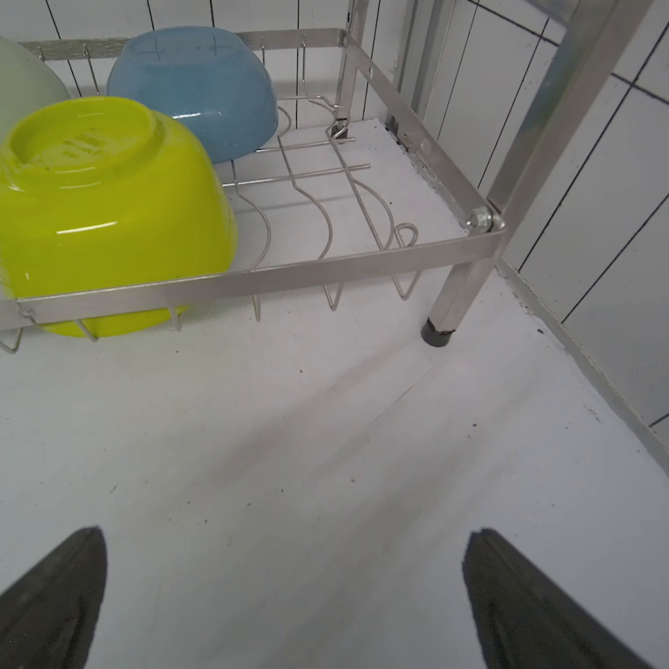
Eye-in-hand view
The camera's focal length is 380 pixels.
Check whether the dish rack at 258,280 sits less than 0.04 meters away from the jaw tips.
No
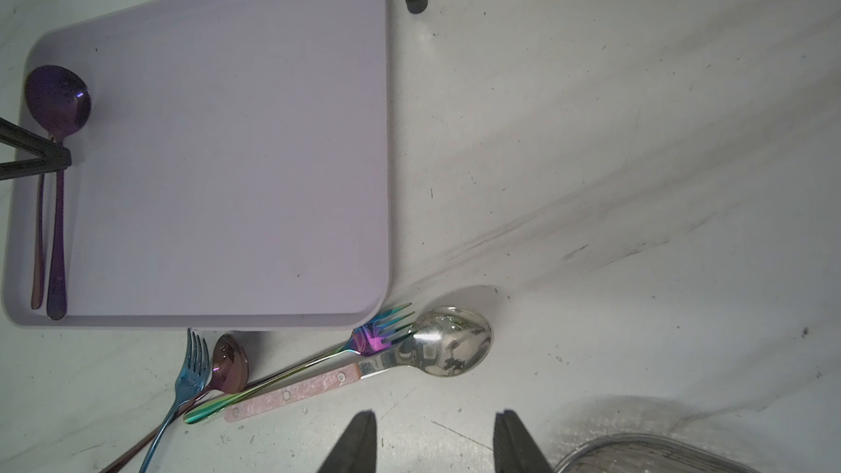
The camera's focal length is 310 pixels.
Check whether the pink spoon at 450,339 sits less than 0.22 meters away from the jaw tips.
Yes
